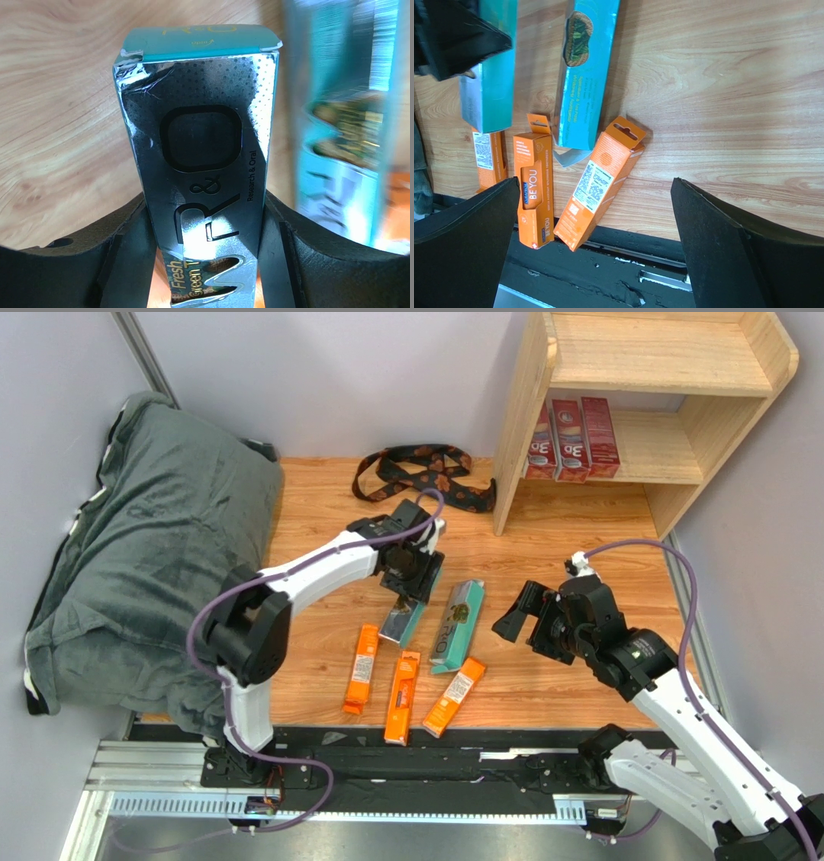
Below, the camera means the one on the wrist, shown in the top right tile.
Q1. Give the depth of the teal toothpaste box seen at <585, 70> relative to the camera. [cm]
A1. 26.2 centimeters

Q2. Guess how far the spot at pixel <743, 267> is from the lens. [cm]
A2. 7.9 centimeters

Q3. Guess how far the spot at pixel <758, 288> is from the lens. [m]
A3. 0.072 meters

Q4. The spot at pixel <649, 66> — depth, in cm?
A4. 27.9 centimeters

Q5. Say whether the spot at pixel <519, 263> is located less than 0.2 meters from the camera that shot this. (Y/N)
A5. N

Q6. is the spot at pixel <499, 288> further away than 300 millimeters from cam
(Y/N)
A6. Y

